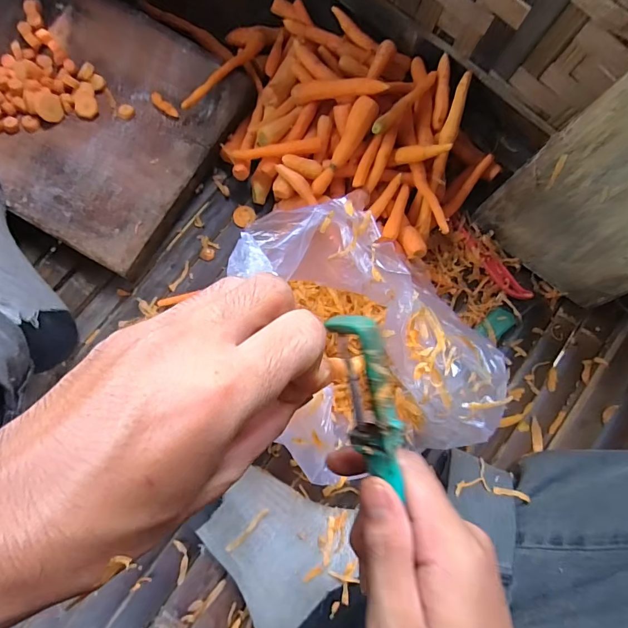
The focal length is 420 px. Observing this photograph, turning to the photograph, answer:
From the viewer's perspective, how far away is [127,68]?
403 millimetres

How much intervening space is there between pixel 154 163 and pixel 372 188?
20.3cm

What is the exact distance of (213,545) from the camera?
348 millimetres

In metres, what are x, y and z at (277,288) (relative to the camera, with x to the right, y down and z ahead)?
(-0.014, -0.010, 0.157)

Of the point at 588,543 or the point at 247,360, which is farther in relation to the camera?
the point at 588,543

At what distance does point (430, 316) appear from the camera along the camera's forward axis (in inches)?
11.06

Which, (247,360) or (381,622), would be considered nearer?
(247,360)

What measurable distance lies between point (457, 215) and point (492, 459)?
250mm

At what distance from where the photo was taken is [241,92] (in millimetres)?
402

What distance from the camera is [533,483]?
35.7 cm

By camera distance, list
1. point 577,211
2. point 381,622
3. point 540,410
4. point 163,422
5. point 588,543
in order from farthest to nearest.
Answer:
point 540,410
point 577,211
point 588,543
point 381,622
point 163,422

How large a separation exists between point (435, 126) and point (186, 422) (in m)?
0.390

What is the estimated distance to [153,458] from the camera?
0.119m

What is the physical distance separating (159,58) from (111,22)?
5.6cm

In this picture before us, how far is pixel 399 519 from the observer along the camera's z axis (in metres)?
0.183

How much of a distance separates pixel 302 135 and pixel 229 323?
1.005 feet

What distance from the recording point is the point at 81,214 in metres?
0.373

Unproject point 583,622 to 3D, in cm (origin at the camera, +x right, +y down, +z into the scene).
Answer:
(19.3, 22.0, 29.8)

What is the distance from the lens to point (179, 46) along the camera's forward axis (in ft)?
1.307

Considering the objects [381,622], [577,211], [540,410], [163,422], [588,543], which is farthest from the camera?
[540,410]

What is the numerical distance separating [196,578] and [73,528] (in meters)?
0.320

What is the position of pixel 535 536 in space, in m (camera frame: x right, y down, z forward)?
(0.174, 0.175, 0.326)

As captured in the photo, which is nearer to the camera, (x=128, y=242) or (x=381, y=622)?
(x=381, y=622)
